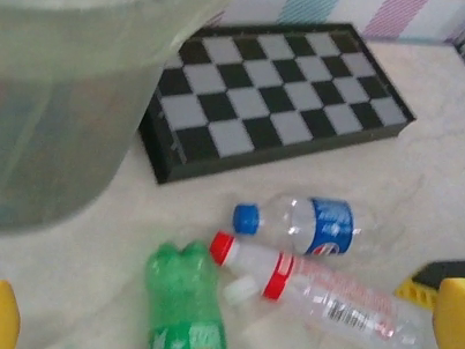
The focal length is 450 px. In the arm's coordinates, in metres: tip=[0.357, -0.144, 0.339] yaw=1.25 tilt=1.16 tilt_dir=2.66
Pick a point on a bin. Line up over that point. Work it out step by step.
Bin: pixel (4, 94)
Going straight down, the gripper lands: below the picture
Gap right in the picture ≈ -0.082 m
Gap up in the picture ≈ 0.136 m
Picture right, in the arm's axes = (cos(yaw), sin(yaw)) = (cos(1.25), sin(1.25)) = (0.315, 0.949)
Picture up, in the arm's axes = (-sin(yaw), cos(yaw)) = (-0.949, 0.315)
Move = gap right * picture right + gap up * picture up = -0.082 * (0.315, 0.949) + 0.136 * (-0.949, 0.315) = (-0.155, -0.035) m
Target = tip + move = (0.357, -0.144) + (-0.155, -0.035) = (0.202, -0.179) m
Distance to move = sqrt((-0.155)^2 + (-0.035)^2) = 0.159 m
Lined up to begin with (within 0.02 m)? 0.159 >= 0.02, so no
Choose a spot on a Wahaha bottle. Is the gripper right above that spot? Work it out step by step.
Wahaha bottle: pixel (381, 322)
Going straight down, the gripper lands: below the picture
Gap right in the picture ≈ 0.238 m
Gap up in the picture ≈ 0.086 m
Picture right, in the arm's axes = (cos(yaw), sin(yaw)) = (cos(1.25), sin(1.25)) = (0.315, 0.949)
Picture up, in the arm's axes = (-sin(yaw), cos(yaw)) = (-0.949, 0.315)
Move = gap right * picture right + gap up * picture up = 0.238 * (0.315, 0.949) + 0.086 * (-0.949, 0.315) = (-0.007, 0.253) m
Target = tip + move = (0.357, -0.144) + (-0.007, 0.253) = (0.350, 0.109) m
Distance to move = sqrt((-0.007)^2 + 0.253^2) = 0.253 m
Lined up (within 0.02 m)? 0.253 >= 0.02, so no
